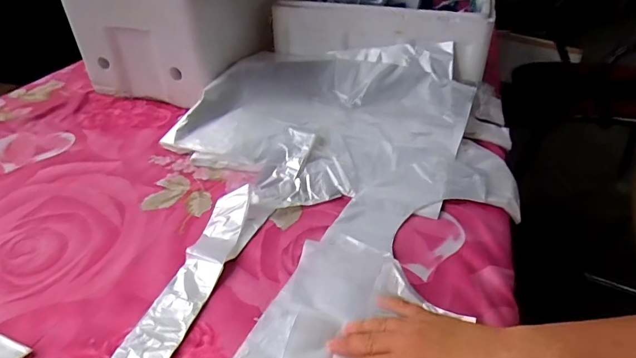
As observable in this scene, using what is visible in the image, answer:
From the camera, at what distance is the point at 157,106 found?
0.77 meters

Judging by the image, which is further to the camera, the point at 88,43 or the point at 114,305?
the point at 88,43

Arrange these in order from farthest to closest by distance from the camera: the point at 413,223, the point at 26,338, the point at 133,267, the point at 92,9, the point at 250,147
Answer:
the point at 92,9 > the point at 250,147 > the point at 413,223 > the point at 133,267 > the point at 26,338

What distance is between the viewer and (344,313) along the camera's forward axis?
0.41 m

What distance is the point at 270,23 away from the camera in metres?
0.80

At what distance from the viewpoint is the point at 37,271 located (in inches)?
18.10

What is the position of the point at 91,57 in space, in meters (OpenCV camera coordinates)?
(-0.410, -0.220, 0.769)

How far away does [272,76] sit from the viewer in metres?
0.70

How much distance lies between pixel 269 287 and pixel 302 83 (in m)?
0.39

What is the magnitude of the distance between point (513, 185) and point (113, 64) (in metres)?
0.69

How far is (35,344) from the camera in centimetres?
39.1

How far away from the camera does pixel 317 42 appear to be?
763 millimetres

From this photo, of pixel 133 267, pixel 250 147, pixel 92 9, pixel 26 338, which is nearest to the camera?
pixel 26 338

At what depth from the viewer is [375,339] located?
1.174ft

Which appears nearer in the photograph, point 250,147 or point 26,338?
point 26,338

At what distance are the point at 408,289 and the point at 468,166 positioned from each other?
0.23 meters

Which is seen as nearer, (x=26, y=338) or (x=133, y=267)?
(x=26, y=338)

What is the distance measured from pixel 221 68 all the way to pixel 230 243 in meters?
0.45

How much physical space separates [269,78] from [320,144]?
16.5cm

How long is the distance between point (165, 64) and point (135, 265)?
0.38 meters

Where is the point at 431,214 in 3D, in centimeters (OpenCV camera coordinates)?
(14.2, 4.5, 53.4)

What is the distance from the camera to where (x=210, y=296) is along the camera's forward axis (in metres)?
0.43

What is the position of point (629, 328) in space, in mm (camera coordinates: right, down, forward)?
(229, 109, 313)
